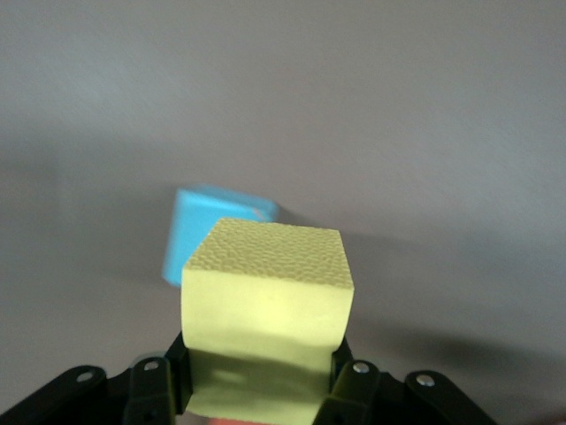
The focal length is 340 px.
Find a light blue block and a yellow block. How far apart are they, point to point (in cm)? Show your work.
Light blue block: at (203, 204), depth ≈ 21.6 cm
Yellow block: at (268, 287), depth ≈ 11.6 cm
Gap across the image ≈ 5.6 cm
Depth gap = 21.6 - 11.6 = 10.0 cm
Total distance = √(gap across the image² + depth gap²) = √(5.6² + 10.0²) = 11.5 cm
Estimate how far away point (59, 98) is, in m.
0.264
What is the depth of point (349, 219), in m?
0.274
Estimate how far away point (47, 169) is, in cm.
27.4
